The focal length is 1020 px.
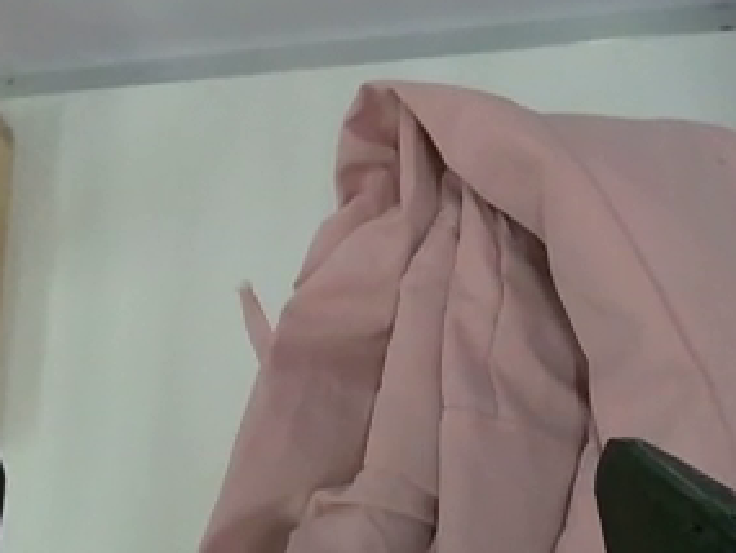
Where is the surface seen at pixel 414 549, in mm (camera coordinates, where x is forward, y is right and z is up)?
(294, 13, -80)

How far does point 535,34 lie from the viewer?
2.273 feet

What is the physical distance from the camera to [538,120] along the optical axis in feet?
1.065

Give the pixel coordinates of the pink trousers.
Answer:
(582, 443)

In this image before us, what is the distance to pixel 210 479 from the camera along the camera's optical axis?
0.566 metres

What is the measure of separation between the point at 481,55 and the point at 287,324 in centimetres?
40.0

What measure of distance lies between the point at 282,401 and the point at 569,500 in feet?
0.311

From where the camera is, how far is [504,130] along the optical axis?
1.044ft

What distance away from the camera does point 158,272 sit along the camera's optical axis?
63.8 cm

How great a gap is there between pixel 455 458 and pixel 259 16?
1.568 ft

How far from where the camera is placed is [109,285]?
638 millimetres

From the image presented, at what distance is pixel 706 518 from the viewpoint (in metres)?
0.111

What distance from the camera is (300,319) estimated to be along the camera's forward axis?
34.0cm

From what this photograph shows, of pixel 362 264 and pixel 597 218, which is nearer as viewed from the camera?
pixel 597 218

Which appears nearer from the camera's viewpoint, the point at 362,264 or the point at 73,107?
the point at 362,264

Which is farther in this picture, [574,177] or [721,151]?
[721,151]

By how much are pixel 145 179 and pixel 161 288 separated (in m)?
0.086

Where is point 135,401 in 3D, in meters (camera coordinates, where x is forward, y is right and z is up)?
(0.596, -0.139, -0.075)
